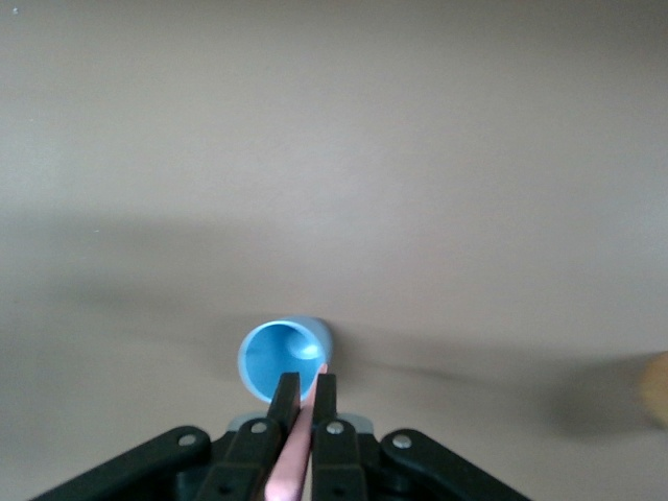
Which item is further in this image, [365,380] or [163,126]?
[163,126]

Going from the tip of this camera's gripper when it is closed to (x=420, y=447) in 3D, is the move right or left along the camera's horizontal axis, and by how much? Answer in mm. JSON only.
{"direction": "right", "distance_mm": 33}

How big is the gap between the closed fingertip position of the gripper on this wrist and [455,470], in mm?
78

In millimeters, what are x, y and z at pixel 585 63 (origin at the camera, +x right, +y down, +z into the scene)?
(268, -204, 431)

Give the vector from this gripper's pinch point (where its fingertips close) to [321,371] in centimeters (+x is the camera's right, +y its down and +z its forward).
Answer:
(0.1, 2.3, 11.7)

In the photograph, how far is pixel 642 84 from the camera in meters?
0.422

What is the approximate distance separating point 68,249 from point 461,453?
1.815 feet

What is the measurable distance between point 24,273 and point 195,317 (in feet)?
0.840

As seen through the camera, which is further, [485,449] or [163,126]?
[163,126]

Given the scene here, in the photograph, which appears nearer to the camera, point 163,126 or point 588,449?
point 588,449

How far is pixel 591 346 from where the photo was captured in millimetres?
430

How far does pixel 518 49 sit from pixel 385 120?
6.40 inches

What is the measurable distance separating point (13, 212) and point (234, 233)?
1.053 ft

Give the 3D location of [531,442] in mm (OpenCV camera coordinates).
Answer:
(215, 209, 440)

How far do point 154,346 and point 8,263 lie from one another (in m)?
0.242

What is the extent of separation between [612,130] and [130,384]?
2.102 ft

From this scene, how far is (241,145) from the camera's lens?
49.2 centimetres

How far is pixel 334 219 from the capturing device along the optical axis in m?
0.474

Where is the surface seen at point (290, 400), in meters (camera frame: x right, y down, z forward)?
(-0.016, 0.051, 0.138)

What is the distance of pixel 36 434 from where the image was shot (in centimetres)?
53.8

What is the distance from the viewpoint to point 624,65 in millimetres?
425

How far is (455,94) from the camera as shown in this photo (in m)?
0.452

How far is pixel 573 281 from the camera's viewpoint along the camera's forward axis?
1.422 ft

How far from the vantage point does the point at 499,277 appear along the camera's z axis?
445 millimetres

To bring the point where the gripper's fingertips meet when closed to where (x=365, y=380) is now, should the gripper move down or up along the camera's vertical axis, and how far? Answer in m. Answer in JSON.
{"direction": "down", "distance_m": 0.089}
